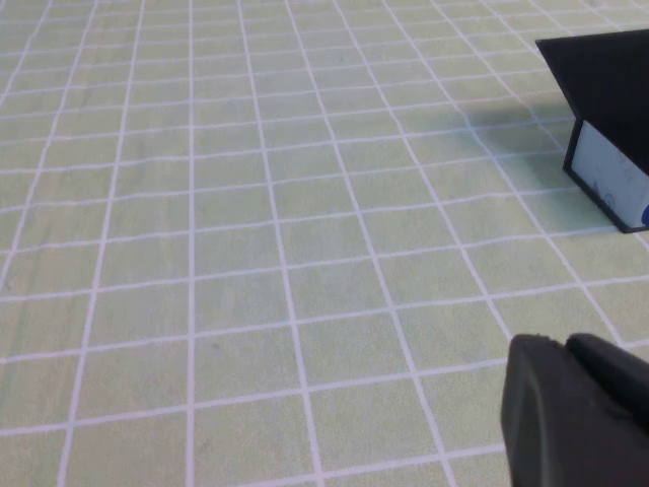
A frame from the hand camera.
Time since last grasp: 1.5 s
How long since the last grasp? It has been 1.5 s since the last grasp.
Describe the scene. A pale green surface with a grid of whitish lines fills most of the view. A dark, box-like object with a light-coloured panel is partly visible at the upper right edge. Dark gripper fingers reach in from the lower right corner.
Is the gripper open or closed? The dark fingers at the lower right appear to be closed, with their tips close together.
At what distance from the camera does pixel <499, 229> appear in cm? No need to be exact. around 35 cm
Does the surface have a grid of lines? Yes, pale lines cross the surface in a grid.
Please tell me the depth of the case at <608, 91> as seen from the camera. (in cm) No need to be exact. around 36 cm
